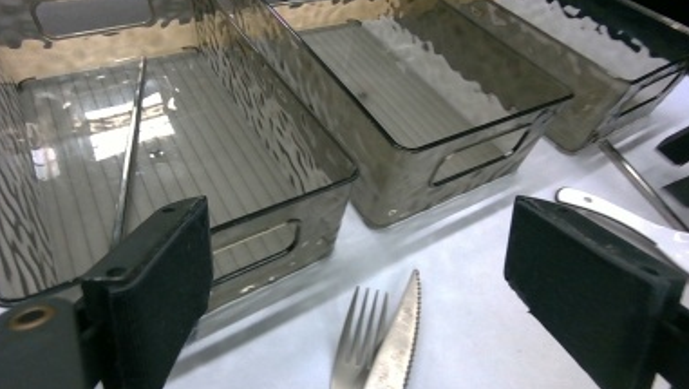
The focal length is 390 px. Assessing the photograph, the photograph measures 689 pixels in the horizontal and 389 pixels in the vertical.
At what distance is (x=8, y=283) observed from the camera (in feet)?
0.467

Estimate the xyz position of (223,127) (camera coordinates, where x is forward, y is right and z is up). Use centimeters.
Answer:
(30.2, -9.5, 5.2)

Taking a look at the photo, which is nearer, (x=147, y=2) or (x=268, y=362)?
(x=268, y=362)

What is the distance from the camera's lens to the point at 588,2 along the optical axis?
42.8 cm

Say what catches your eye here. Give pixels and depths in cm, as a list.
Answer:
- serrated knife (400,330): 21.3 cm
- steel fork (360,326): 21.7 cm
- metal chopstick (637,181): 33.9 cm

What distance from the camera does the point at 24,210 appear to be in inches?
7.84

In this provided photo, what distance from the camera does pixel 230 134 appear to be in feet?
0.980

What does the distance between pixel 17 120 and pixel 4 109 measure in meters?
0.028

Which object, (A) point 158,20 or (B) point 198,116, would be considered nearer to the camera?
(B) point 198,116

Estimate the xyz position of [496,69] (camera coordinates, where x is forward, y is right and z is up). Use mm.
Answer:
(315, 121, 100)

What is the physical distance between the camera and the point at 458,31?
337 millimetres

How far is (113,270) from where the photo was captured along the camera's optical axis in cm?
6.4

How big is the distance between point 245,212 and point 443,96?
0.735 feet

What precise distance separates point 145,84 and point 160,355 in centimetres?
31.1

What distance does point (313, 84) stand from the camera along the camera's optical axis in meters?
0.267

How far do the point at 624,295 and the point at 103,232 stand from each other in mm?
253

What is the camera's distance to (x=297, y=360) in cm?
20.4
